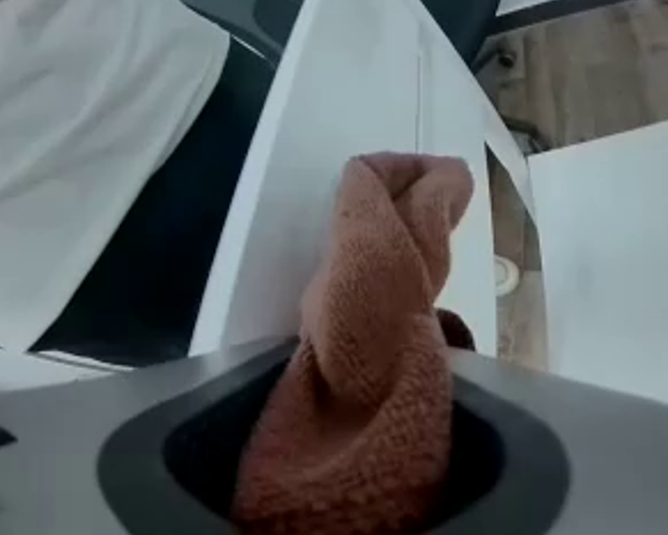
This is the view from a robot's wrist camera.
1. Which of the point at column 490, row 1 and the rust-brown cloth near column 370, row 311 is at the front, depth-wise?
the rust-brown cloth near column 370, row 311
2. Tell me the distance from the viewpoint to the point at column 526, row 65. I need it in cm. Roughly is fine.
about 90 centimetres
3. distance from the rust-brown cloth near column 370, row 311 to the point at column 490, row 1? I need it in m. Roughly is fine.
about 0.80 metres
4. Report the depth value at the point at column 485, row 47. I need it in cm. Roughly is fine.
about 100 centimetres
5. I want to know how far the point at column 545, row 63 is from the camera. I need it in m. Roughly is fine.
about 0.86 metres
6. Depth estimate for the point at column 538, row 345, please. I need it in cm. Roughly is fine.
about 76 centimetres
